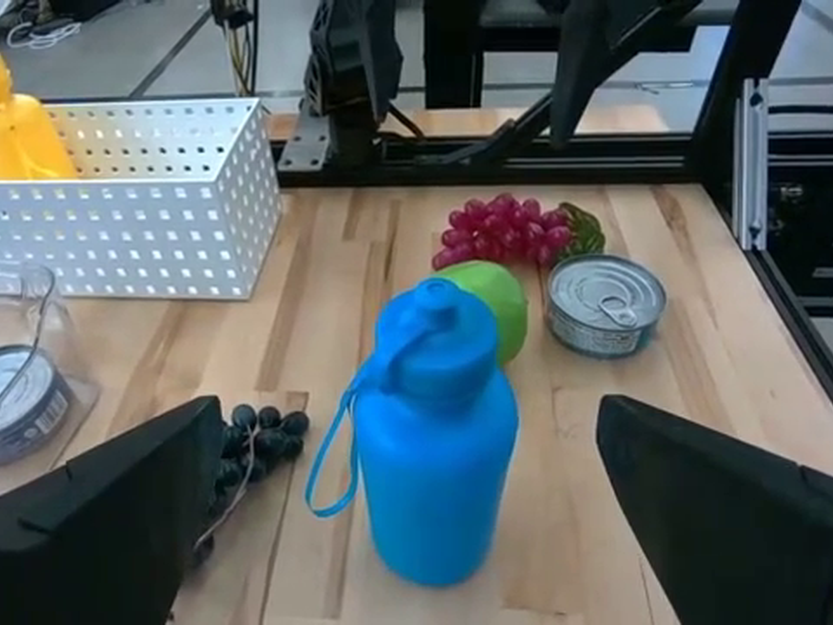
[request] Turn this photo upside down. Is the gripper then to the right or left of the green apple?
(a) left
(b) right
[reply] b
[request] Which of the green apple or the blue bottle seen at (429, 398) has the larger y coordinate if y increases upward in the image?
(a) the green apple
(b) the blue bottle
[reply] a
